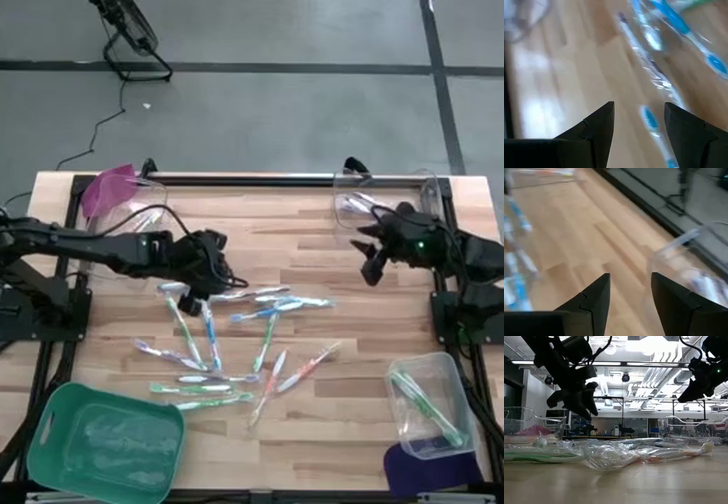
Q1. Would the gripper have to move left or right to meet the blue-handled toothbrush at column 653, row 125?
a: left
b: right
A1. b

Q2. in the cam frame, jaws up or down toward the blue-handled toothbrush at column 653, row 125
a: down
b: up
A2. a

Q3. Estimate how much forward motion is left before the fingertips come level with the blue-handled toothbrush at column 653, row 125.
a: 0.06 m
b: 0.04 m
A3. a

